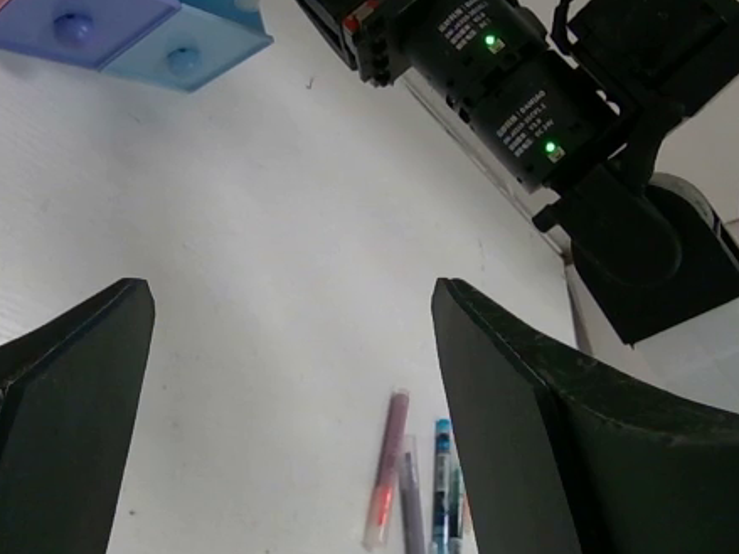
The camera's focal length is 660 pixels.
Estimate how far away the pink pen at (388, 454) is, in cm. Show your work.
Real size ~ 11.4 cm
Opposite edges: (374, 547), (399, 391)
Size in pixels = sqrt((399 - 374)**2 + (547 - 391)**2) = 158 px
Depth = focal length * real size / size in pixels = 660 * 11.4 / 158 = 47.6 cm
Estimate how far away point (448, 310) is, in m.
0.131
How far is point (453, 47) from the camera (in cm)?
32.2
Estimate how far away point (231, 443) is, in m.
0.367
